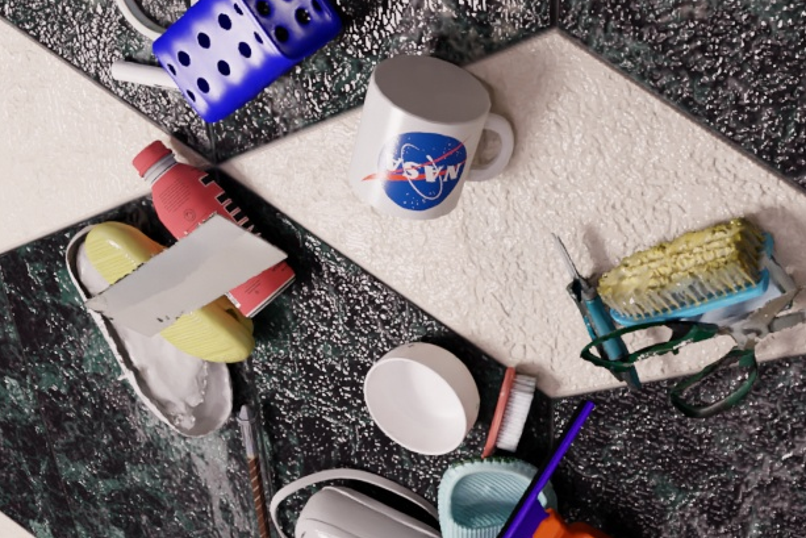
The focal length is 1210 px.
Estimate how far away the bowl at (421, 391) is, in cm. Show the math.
Edges: (364, 398), (479, 398)
Real size parallel to the image plane ≈ 10.6 cm
Size in the image = 479 - 364 = 115 px
Distance = focal length × real size / size in the image = 1210 × 10.6 / 115 = 111.5 cm
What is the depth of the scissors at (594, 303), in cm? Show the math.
Edges: (553, 236), (637, 388)
Real size parallel to the image plane ≈ 14.1 cm
Size in the image = √((637 - 553)² + (388 - 236)²) = 174 px
Distance = focal length × real size / size in the image = 1210 × 14.1 / 174 = 98.1 cm
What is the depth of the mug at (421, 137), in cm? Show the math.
Edges: (354, 146), (515, 145)
Real size parallel to the image plane ≈ 12.4 cm
Size in the image = √((515 - 354)² + (146 - 145)²) = 161 px
Distance = focal length × real size / size in the image = 1210 × 12.4 / 161 = 93.2 cm
